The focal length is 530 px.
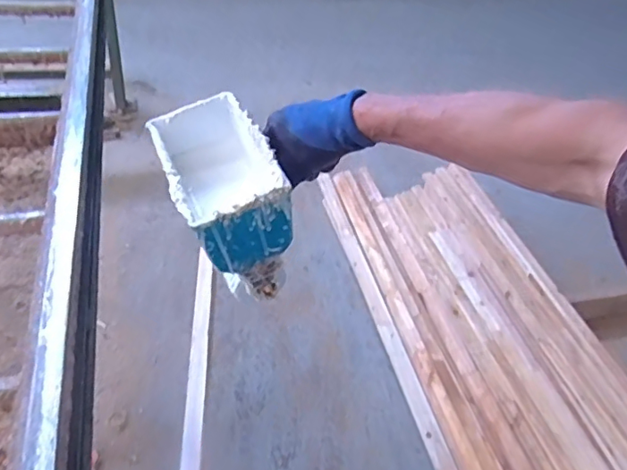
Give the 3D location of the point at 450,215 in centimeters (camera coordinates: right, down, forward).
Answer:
(54.1, -7.6, 210.7)

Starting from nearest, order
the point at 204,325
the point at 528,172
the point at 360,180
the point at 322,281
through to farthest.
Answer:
the point at 528,172
the point at 204,325
the point at 322,281
the point at 360,180

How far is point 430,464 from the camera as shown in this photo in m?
1.438

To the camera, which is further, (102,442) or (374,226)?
(374,226)

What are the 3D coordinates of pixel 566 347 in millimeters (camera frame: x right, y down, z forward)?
(760, 337, 1601)

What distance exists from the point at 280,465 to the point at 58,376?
3.111ft

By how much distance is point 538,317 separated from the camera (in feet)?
5.578

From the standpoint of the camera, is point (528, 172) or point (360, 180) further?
point (360, 180)

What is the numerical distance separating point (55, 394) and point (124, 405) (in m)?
1.009

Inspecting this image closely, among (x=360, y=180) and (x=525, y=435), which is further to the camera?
(x=360, y=180)

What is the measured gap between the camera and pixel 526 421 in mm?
1488

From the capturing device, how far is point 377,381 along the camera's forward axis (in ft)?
5.272

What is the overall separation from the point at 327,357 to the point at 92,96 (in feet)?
3.360

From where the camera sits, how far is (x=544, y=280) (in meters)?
1.847

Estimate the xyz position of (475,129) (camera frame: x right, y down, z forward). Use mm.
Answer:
(138, -90, 455)

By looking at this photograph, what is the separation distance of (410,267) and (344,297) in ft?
0.871

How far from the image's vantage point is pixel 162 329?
1.738 m

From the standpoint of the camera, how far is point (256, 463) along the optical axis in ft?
4.512

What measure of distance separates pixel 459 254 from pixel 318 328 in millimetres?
603

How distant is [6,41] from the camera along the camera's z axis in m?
1.520

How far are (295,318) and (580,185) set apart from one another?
144.2cm

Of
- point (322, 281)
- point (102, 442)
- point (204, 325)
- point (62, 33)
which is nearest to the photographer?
point (204, 325)

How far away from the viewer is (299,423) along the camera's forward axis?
1.490 m
